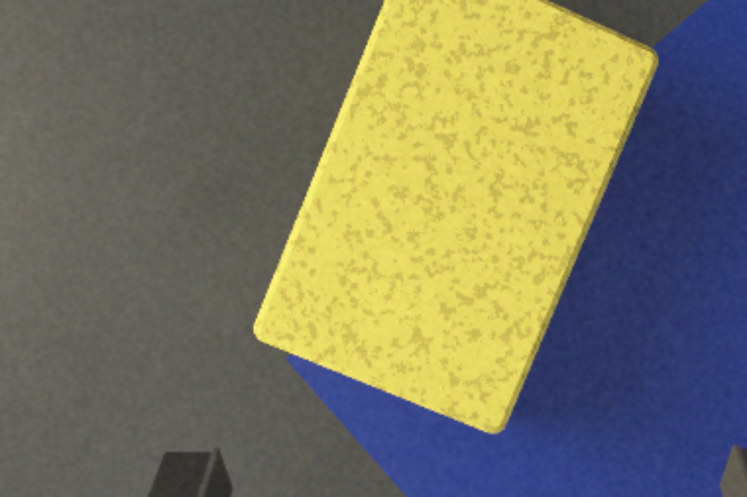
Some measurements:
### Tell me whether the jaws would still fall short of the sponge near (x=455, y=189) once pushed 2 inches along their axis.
yes

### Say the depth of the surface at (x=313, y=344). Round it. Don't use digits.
eight inches

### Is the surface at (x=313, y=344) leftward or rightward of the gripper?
left

